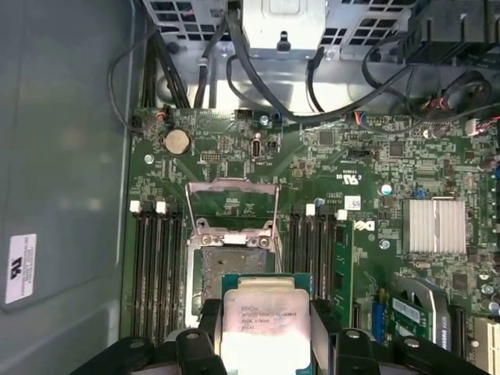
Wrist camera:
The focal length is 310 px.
How much is the width of the finned heatsink located at (433, 226)?
[A] 4.7 cm
[B] 1.7 cm
[C] 2.9 cm
A
Estimate depth: the finned heatsink located at (433, 226).
[A] 72.3 cm
[B] 23.8 cm
[C] 41.5 cm
B
